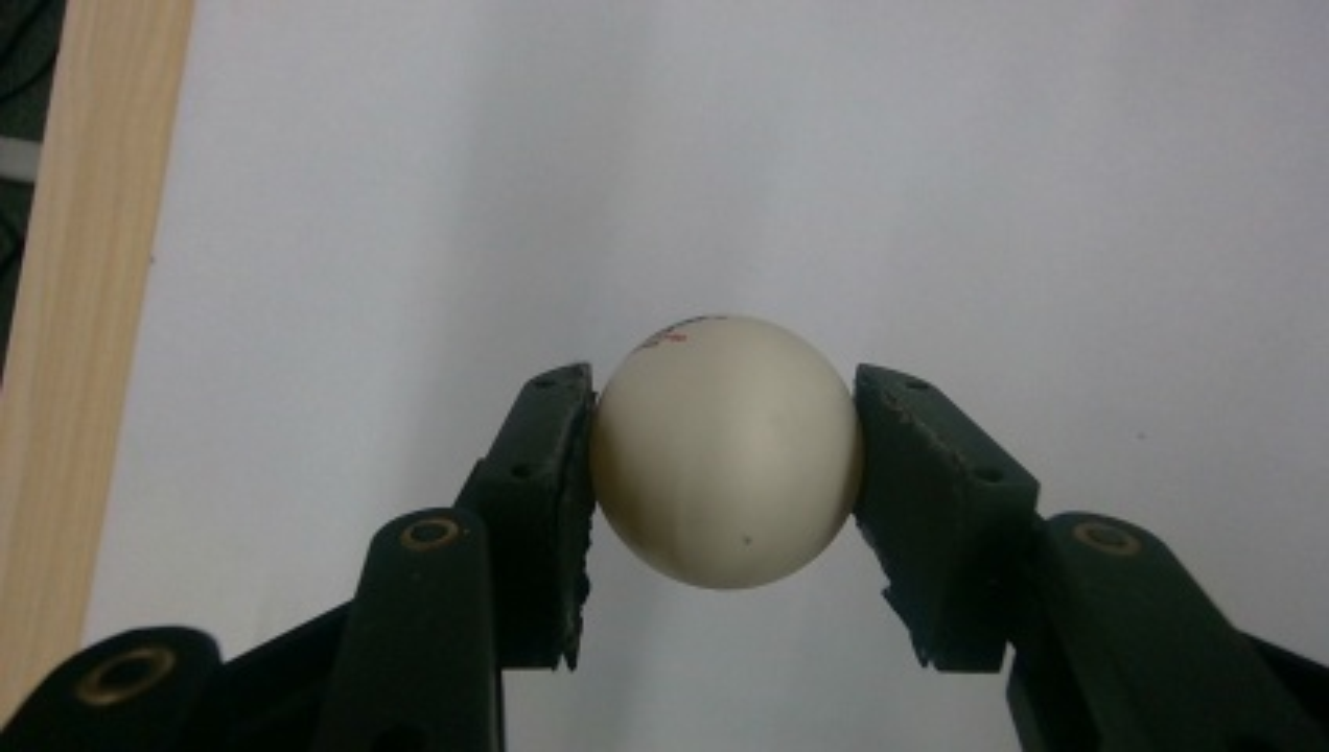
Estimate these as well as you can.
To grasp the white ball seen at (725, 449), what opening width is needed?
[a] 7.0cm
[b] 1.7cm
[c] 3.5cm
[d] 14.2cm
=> c
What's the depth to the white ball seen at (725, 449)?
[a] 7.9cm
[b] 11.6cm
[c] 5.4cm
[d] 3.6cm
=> a
